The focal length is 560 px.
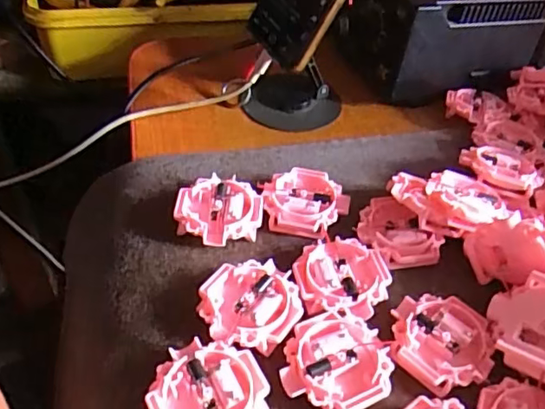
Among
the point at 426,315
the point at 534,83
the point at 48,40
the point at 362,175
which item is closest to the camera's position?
the point at 426,315

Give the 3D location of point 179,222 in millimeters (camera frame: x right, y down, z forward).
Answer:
(-55, 11, 338)

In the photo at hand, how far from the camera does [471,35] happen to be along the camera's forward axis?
1.454 feet

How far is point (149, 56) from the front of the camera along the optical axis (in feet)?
1.629

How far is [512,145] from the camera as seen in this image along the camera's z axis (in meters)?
0.410

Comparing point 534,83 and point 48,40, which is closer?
point 534,83

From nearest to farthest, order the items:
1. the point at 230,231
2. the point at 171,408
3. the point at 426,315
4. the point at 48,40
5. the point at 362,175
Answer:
the point at 171,408 < the point at 426,315 < the point at 230,231 < the point at 362,175 < the point at 48,40

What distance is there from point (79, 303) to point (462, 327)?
22.1 cm

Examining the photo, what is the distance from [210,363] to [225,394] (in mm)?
19

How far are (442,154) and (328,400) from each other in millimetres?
233

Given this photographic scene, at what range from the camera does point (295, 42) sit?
0.396m

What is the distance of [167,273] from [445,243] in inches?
6.68

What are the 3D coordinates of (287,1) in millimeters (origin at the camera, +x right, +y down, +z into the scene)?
(11, -148, 406)

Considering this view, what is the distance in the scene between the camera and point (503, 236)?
306 mm

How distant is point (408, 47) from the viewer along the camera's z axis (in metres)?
0.419

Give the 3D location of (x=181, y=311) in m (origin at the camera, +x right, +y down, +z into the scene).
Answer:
(-0.049, 0.058, 0.304)

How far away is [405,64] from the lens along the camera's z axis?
43.1 centimetres

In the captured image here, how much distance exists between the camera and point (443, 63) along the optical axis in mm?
452

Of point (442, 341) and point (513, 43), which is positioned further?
point (513, 43)

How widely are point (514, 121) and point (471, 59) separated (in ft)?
0.222

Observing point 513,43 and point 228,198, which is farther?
point 513,43

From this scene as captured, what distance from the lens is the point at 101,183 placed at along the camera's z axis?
1.279ft

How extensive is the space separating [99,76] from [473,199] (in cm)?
40.3
